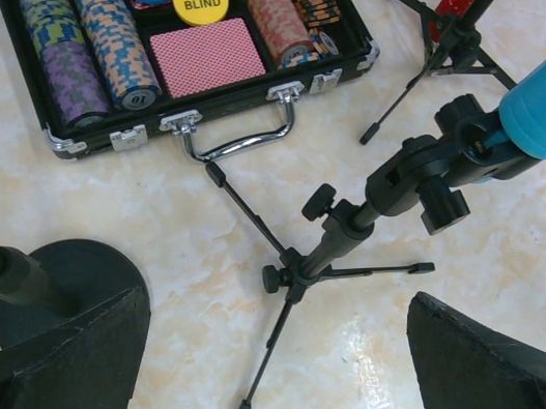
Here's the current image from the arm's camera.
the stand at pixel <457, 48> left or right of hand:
Right
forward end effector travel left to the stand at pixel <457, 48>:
31.1 cm
